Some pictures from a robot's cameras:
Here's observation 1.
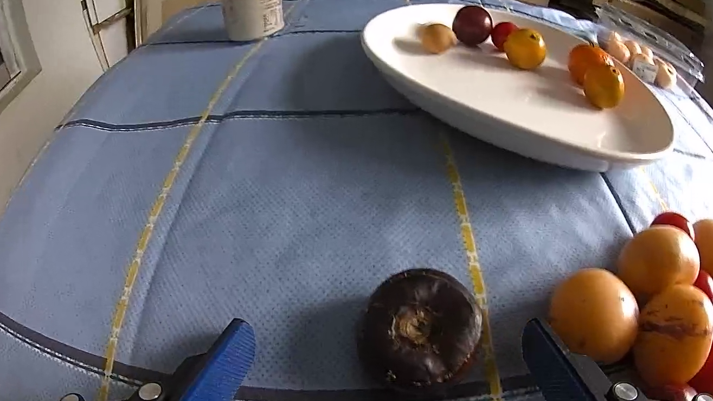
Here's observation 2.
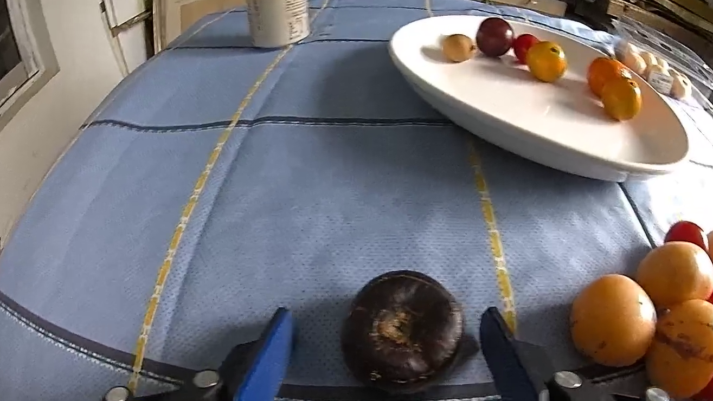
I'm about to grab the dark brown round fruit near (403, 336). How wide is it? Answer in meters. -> Approx. 0.039 m
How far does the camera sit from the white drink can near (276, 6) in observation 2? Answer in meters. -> Approx. 0.263 m
